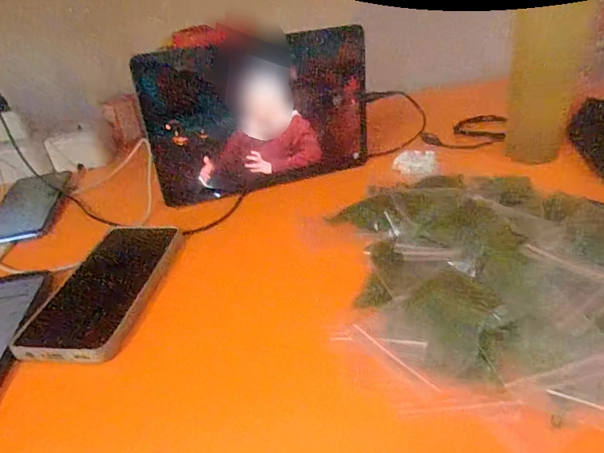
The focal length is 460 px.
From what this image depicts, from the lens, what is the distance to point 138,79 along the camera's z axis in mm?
415

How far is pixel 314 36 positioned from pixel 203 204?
0.205 m

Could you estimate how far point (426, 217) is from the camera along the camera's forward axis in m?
0.380

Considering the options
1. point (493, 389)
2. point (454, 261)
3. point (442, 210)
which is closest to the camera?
point (493, 389)

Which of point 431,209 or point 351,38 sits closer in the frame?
point 431,209

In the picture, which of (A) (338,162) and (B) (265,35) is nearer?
(B) (265,35)

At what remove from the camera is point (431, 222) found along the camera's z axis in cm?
37.3

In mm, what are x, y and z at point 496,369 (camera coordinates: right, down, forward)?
(112, 82, 265)

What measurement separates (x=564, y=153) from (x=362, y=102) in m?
0.230

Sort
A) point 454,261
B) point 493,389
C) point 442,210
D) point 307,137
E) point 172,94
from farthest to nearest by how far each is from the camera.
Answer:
point 307,137 → point 172,94 → point 442,210 → point 454,261 → point 493,389

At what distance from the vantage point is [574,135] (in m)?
0.527

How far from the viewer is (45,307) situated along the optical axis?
359mm

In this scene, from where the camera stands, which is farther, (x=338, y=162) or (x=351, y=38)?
(x=338, y=162)

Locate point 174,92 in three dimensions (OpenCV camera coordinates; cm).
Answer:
(-12.1, -12.8, 43.2)

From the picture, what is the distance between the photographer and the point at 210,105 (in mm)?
452

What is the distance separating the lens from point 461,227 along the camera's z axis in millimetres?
354

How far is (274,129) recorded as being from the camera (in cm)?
48.3

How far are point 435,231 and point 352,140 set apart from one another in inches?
7.67

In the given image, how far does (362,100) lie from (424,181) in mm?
127

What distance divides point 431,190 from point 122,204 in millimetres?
348

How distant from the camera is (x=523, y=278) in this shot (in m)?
0.306

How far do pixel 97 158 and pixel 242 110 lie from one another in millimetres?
274

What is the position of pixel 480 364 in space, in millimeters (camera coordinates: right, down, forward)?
(105, 81, 269)
